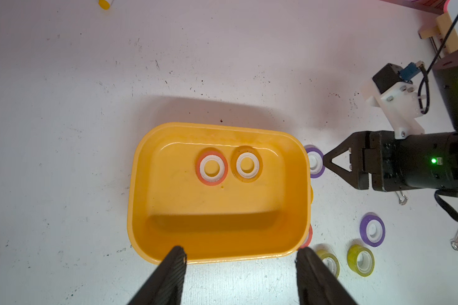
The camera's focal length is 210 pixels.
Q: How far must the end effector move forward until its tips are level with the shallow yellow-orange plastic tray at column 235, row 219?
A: Around 187 mm forward.
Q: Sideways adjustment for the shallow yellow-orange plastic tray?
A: 5 mm to the left or so.
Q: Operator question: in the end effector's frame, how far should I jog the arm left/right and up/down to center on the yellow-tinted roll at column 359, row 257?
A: To center the yellow-tinted roll at column 359, row 257 on the tool axis, the gripper moves 219 mm to the right and 258 mm down.
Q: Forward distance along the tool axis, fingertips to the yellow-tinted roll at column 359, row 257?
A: 186 mm.
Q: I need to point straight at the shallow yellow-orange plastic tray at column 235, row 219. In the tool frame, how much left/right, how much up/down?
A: The gripper should go 5 mm to the left and 171 mm down.
